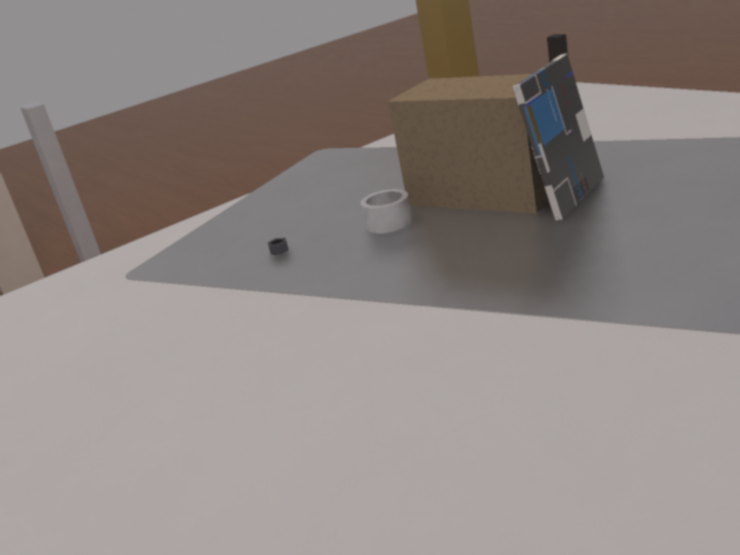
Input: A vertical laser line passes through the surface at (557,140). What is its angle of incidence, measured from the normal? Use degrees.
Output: 78
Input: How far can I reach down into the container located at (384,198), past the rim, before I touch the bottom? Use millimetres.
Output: 14
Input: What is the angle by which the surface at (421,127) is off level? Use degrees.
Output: 90
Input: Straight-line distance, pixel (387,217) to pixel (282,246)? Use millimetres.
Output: 74
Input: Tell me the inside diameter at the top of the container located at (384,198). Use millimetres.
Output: 25
